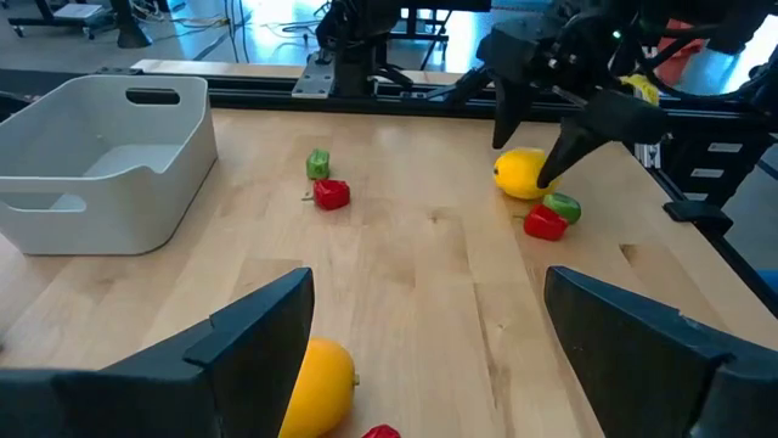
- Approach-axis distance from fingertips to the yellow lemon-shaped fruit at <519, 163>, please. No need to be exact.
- about 28cm
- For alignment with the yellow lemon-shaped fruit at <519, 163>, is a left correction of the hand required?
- no
